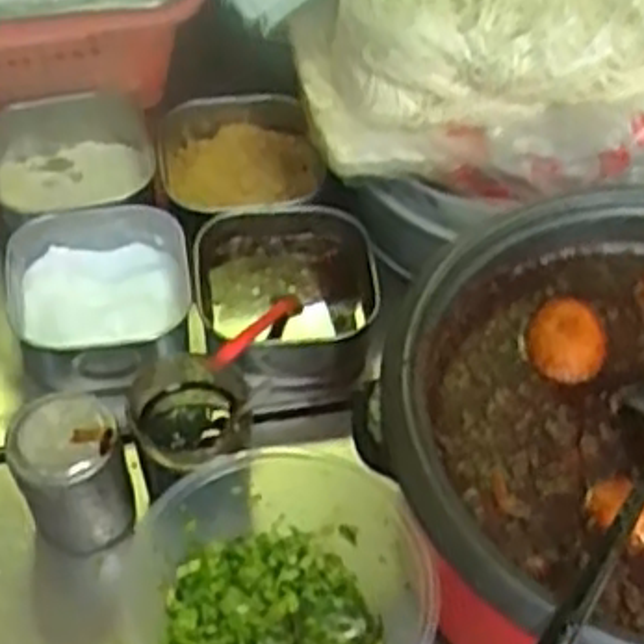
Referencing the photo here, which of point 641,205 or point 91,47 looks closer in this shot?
point 641,205

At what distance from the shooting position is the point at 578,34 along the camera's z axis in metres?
0.591

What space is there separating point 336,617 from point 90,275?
0.271 m

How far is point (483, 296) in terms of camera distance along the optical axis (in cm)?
55.1

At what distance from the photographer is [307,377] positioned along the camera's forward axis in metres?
0.633

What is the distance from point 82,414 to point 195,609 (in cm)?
11.1

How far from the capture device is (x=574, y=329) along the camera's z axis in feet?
1.715

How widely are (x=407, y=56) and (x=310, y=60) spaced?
0.085 meters

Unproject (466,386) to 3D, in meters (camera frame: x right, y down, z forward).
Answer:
(0.069, 0.031, 0.515)

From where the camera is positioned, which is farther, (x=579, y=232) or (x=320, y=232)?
(x=320, y=232)

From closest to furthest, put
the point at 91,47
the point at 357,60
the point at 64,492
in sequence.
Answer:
the point at 64,492 → the point at 357,60 → the point at 91,47

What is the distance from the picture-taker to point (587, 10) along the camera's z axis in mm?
601

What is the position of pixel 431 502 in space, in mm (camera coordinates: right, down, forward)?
(46, 76, 454)

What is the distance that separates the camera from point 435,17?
23.71 inches

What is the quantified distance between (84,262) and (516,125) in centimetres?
27.6

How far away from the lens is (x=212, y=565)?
1.737 ft

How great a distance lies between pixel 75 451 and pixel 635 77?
0.367m

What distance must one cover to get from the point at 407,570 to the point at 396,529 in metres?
0.020

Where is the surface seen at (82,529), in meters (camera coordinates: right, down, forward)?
(-0.121, 0.105, 0.541)

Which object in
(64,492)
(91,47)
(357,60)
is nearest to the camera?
(64,492)

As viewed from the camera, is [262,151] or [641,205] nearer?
[641,205]

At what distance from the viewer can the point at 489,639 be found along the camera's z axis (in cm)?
51.4

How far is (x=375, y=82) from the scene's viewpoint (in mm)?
613
